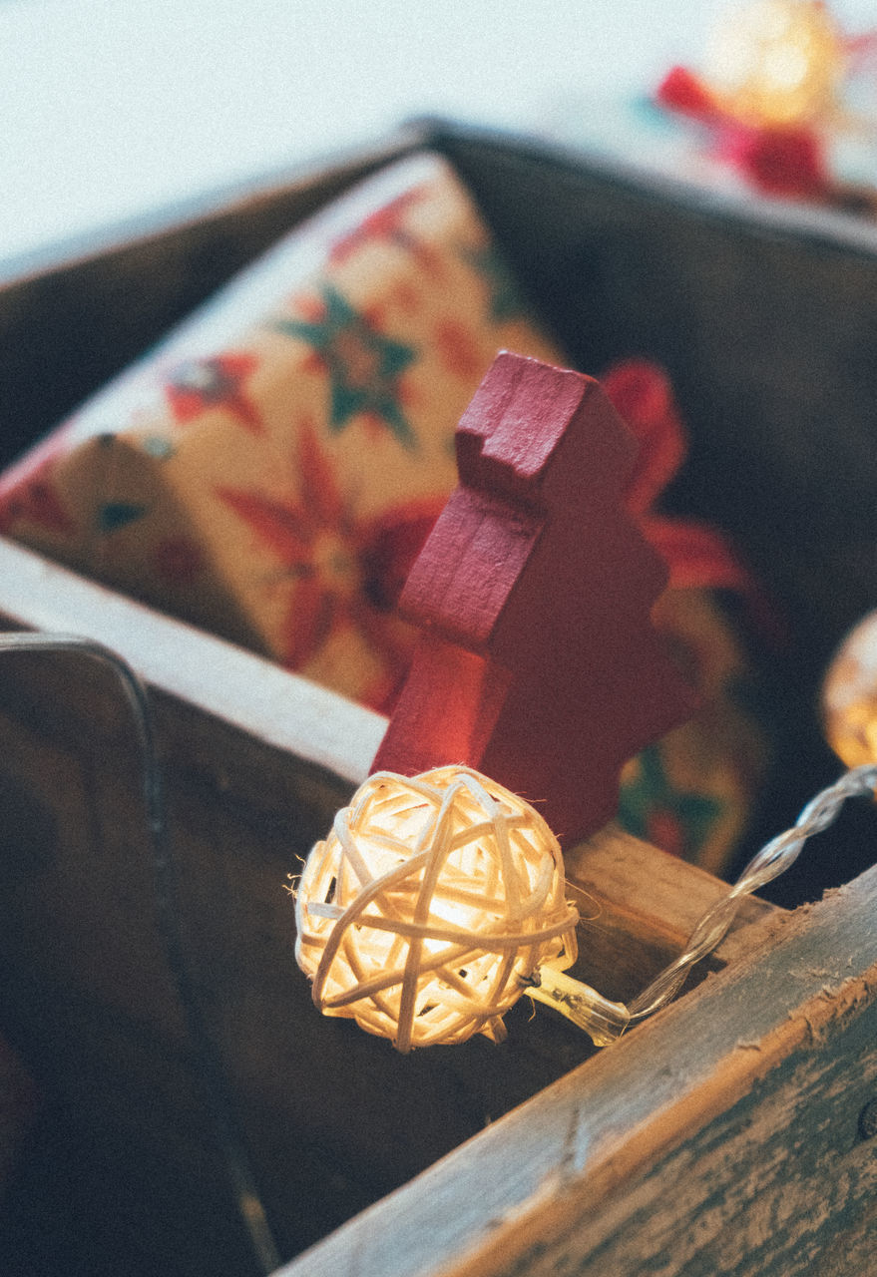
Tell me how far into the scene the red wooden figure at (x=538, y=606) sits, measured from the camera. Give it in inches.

Around 8.6 in

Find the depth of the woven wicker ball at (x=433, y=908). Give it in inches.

Around 8.1 in

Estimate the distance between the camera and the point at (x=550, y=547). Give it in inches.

Around 8.5 in

